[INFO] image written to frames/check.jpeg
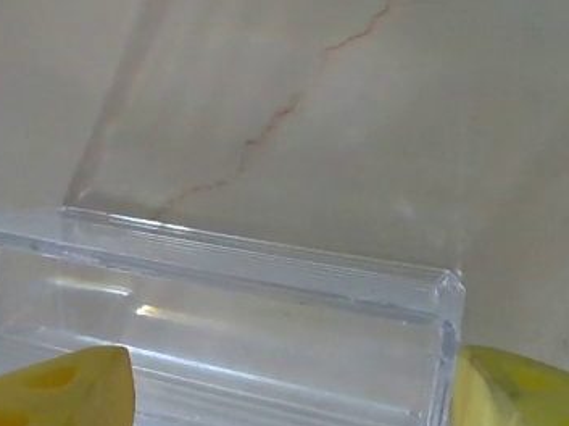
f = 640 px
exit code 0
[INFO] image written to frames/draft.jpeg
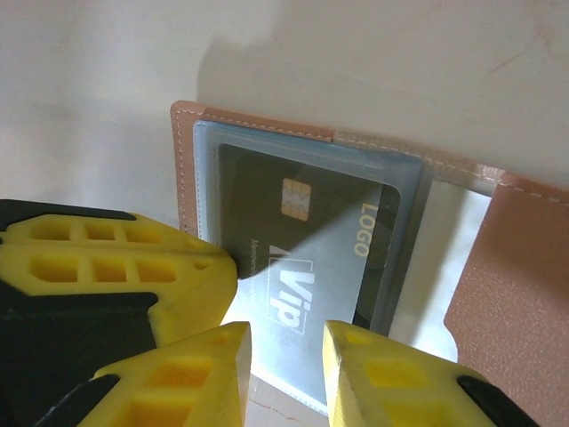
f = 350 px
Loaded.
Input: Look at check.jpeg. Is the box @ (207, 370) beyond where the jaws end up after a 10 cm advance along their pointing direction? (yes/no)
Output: no
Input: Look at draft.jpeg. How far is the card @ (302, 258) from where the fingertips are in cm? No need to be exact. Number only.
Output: 2
